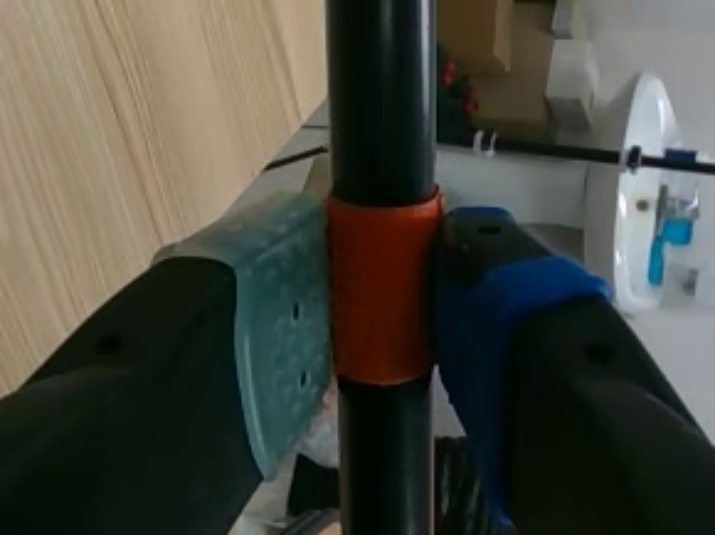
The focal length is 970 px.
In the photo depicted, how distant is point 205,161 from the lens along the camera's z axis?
54.4cm

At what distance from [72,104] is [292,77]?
0.649 feet

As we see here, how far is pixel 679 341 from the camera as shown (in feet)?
7.57

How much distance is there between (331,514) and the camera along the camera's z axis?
2.423ft

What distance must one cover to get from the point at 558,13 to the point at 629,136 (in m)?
0.50

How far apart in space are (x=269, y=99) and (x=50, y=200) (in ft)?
0.63

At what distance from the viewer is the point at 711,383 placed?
7.460 ft

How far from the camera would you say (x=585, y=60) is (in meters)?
2.33

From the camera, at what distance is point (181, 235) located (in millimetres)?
532

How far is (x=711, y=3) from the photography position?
225.0 centimetres

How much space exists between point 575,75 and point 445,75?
355 mm

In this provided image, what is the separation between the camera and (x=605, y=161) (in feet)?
5.03

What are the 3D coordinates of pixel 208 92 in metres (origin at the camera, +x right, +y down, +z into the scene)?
(-0.081, -0.096, 0.537)

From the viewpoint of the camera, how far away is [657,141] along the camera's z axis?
218.7 centimetres

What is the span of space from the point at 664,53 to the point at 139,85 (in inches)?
85.98

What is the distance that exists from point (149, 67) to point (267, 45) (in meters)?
0.12

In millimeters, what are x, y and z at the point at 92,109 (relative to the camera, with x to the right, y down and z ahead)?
(-120, -72, 453)

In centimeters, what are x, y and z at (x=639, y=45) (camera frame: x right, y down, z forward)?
(73.7, -58.0, 243.6)
